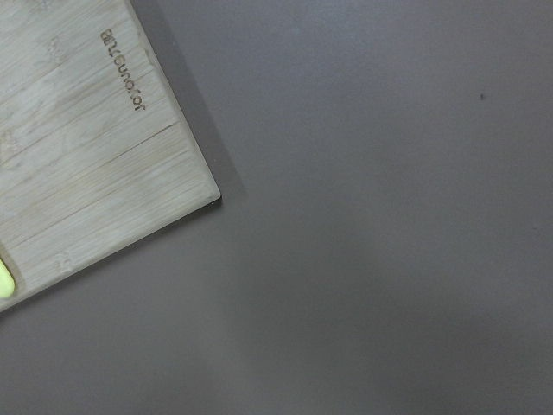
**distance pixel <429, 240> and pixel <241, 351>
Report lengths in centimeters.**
17.0 centimeters

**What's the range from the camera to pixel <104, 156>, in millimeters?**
321 millimeters

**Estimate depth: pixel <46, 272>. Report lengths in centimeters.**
33.9 centimeters

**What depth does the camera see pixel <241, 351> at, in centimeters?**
32.4 centimeters

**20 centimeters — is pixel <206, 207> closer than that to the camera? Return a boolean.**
False

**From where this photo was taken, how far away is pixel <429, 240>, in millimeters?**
288 millimeters

